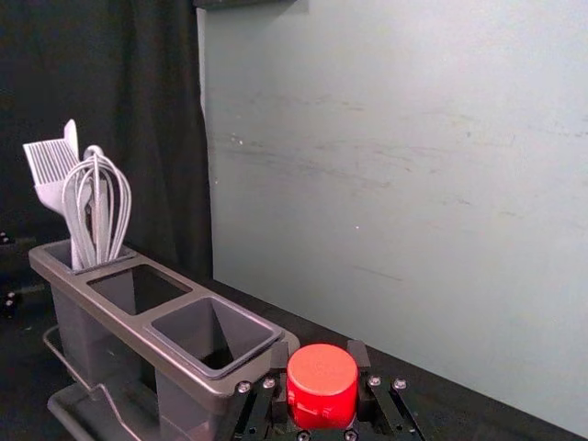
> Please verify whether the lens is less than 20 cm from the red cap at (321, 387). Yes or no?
Yes
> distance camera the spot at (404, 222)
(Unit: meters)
About 0.694 m
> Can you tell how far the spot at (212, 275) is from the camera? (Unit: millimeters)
About 1053 mm
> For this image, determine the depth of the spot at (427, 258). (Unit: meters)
About 0.686 m
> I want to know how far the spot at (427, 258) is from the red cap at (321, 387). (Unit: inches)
About 24.1 in
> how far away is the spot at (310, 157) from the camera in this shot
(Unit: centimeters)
About 77.5 cm
